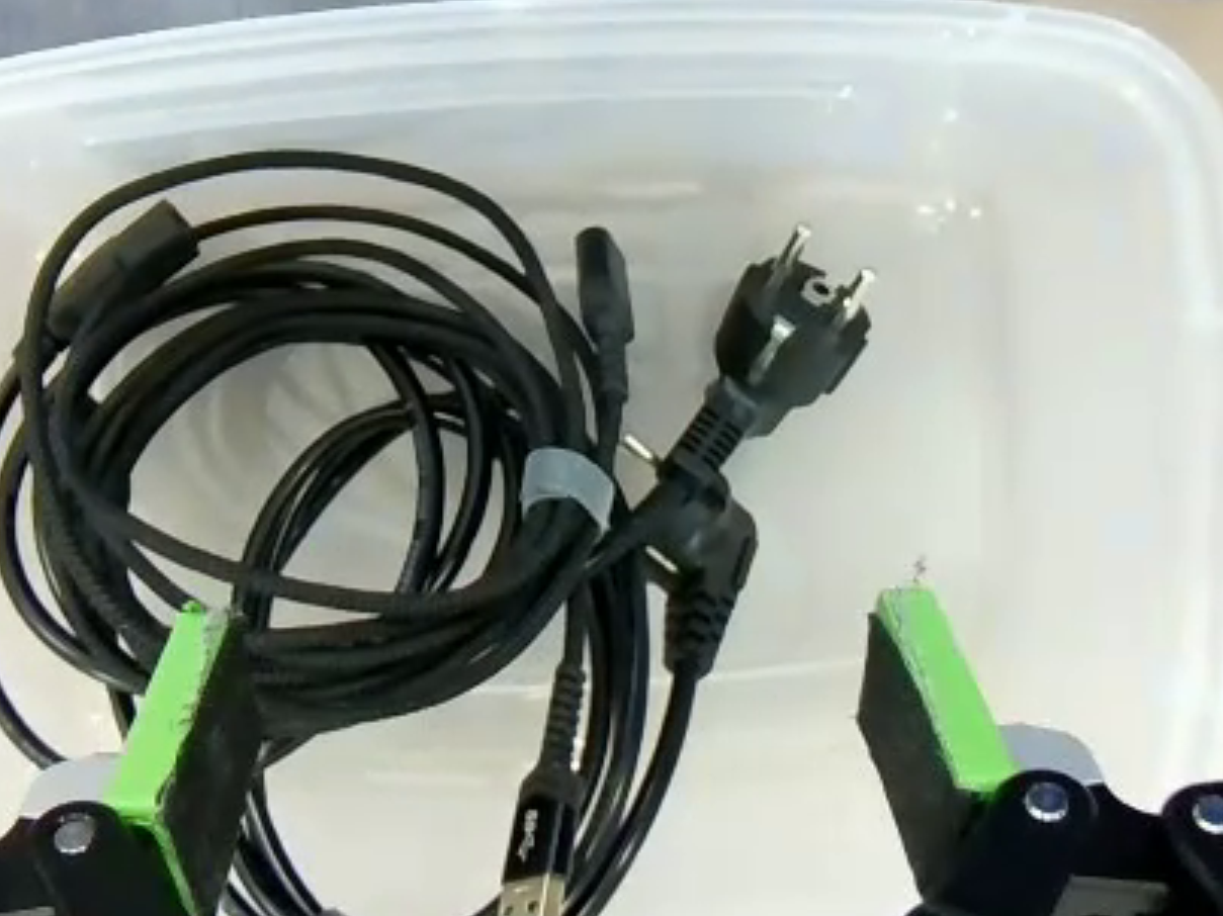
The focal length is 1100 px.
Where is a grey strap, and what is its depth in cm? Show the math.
Position in the image: (553, 471)
Edges: (523, 475), (615, 496)
Size in the image = √((615 - 523)² + (496 - 475)²) = 94 px
Physical size ≈ 2.0 cm
Distance from the camera = focal length × physical size / size in the image = 1100 × 2.0 / 94 = 23.4 cm
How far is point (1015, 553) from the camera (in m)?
0.292
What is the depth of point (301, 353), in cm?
30.9
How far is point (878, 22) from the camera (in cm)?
20.1
